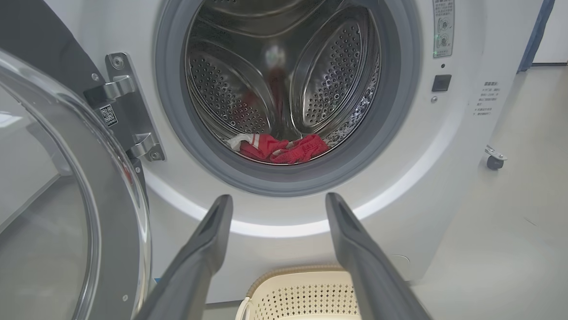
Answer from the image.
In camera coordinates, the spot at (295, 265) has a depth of 43.3 cm.
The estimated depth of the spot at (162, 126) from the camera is 29.5 cm.
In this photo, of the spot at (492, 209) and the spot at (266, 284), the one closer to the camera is the spot at (266, 284).
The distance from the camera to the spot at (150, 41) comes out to 24.5 cm.
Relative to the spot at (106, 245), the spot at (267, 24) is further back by 31.9 cm.
